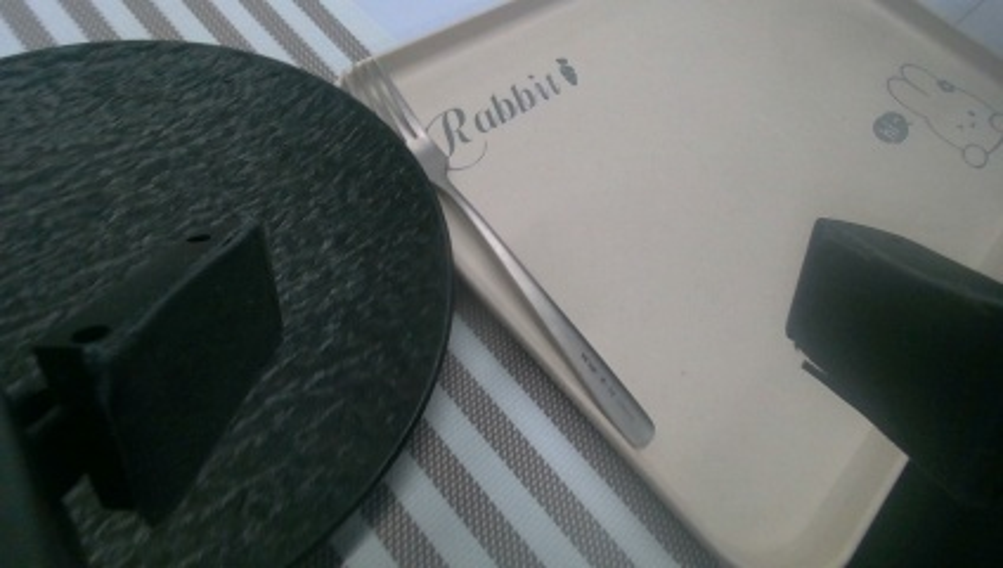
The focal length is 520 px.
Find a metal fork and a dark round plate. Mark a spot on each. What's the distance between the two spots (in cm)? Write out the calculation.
Metal fork: pixel (367, 81), depth ≈ 22.8 cm
Dark round plate: pixel (169, 136), depth ≈ 19.5 cm
Difference in the image plane ≈ 7.6 cm
Depth difference = 22.8 - 19.5 = 3.3 cm
Total distance = √(difference in the image plane² + depth difference²) = √(7.6² + 3.3²) = 8.3 cm
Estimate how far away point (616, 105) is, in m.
0.26
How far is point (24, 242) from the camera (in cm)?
17.0
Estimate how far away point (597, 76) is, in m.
0.27
